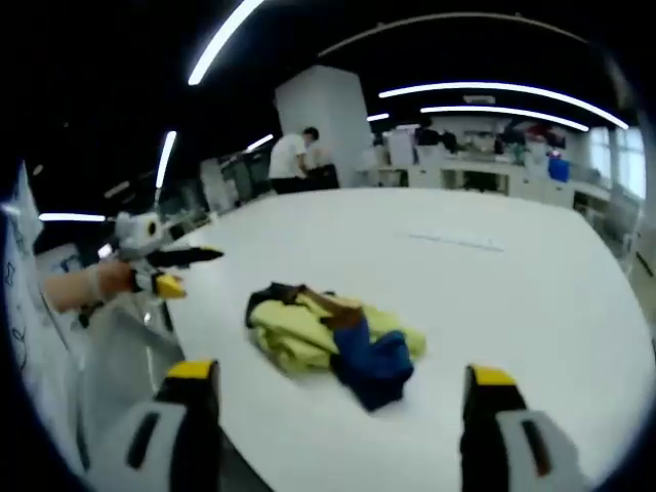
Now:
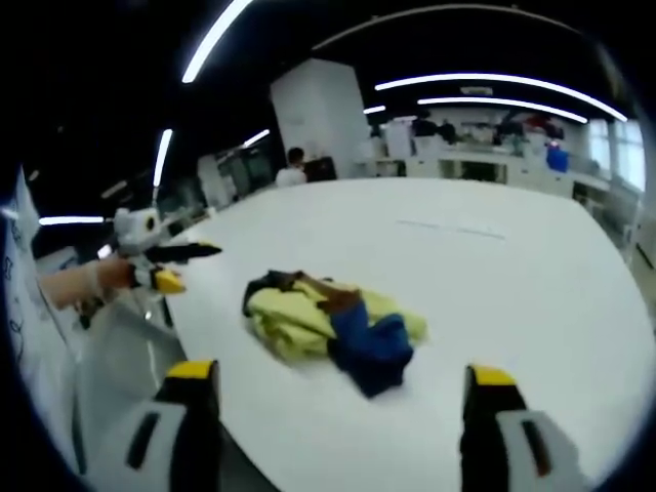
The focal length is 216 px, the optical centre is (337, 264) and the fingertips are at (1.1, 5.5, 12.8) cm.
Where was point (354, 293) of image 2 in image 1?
[357, 310]
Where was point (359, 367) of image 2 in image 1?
[360, 383]
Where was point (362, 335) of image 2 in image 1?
[364, 351]
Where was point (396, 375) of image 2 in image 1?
[396, 391]
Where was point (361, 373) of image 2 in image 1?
[362, 388]
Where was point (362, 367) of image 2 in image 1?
[363, 383]
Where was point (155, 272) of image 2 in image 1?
[156, 276]
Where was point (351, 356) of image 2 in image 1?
[353, 371]
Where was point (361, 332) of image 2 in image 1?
[363, 349]
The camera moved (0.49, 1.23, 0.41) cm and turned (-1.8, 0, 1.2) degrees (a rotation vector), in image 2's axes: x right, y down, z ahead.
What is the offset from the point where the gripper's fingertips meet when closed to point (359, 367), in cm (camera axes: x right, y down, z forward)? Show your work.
Same point in image 1: (360, 383)
Lens distortion: too large to triangulate
Depth ≈ 20.1 cm
Right of the camera ≈ 2.3 cm
Down from the camera ≈ 10.5 cm
From the fingertips = (right, down, depth) - fingertips = (2.3, 10.5, 20.1) - (1.1, 5.5, 12.8) = (1.2, 5.0, 7.3) cm
Would closing now pinch that exact spot? no
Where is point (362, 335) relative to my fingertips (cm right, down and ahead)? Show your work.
Same point in image 1: (364, 351)
Lens distortion: small
Without the rotation = (364, 351) rotated by (1.8, 0, -1.2) degrees = (365, 343)
Parallax in y = 343 - 335 = 8 px, too small to triangulate
Depth ≈ 20.9 cm
Right of the camera ≈ 2.6 cm
Down from the camera ≈ 7.2 cm
From the fingertips = (right, down, depth) - fingertips = (2.6, 7.2, 20.9) - (1.1, 5.5, 12.8) = (1.5, 1.7, 8.1) cm
Would closing now pinch that exact spot? no
